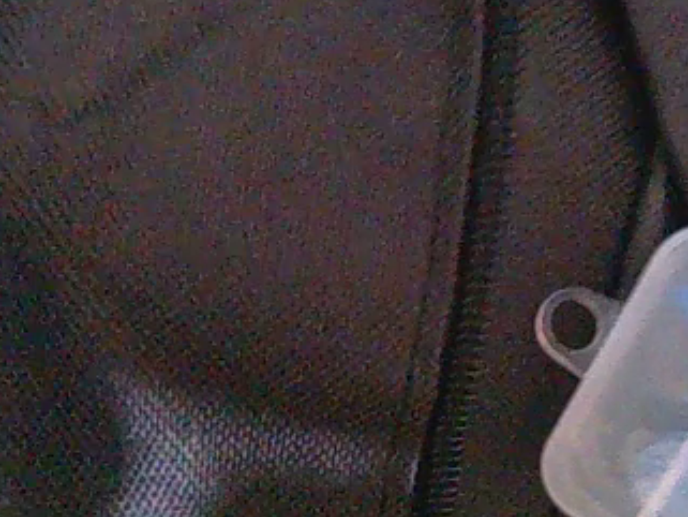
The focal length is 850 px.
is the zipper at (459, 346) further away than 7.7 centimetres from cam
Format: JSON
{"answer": true}
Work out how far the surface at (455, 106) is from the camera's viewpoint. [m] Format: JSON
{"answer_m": 0.112}
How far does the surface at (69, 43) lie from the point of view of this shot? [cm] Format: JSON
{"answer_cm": 10.3}
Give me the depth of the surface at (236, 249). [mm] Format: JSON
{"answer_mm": 107}
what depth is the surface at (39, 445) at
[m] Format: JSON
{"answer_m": 0.101}
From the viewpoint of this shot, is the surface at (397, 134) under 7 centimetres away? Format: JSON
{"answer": false}
